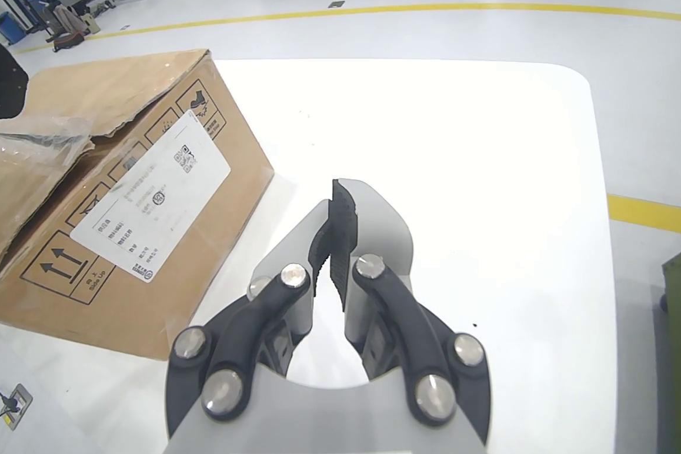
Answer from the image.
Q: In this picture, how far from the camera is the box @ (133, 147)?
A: 20.0 cm or so.
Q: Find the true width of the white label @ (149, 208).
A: I'd put it at 7.0 cm.
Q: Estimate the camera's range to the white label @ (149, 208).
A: The depth is 21.8 cm.
